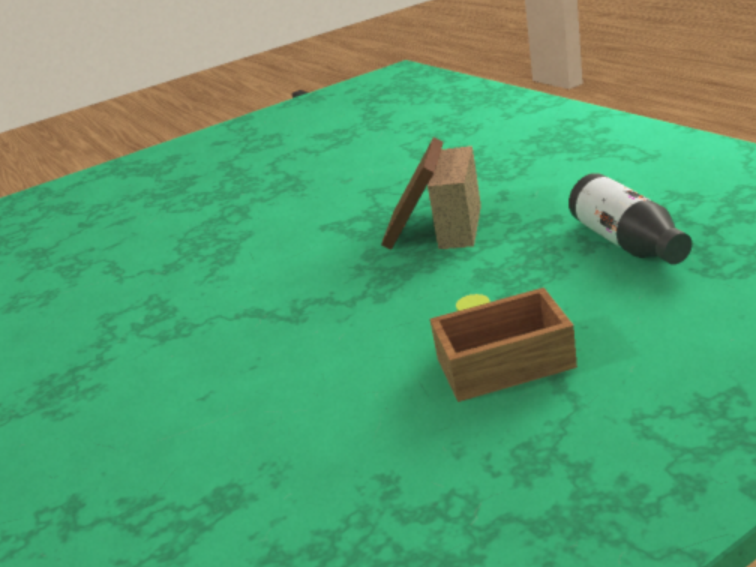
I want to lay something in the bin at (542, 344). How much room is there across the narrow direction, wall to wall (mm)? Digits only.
52
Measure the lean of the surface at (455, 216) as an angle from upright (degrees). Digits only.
0
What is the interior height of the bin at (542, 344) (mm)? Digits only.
34
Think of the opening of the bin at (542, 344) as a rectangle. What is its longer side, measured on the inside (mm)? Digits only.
86
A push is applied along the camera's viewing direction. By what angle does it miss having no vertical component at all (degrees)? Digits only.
28
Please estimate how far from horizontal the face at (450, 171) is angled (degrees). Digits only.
0
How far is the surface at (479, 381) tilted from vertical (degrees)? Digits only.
0
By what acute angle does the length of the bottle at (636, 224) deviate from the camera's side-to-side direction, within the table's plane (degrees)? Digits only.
70
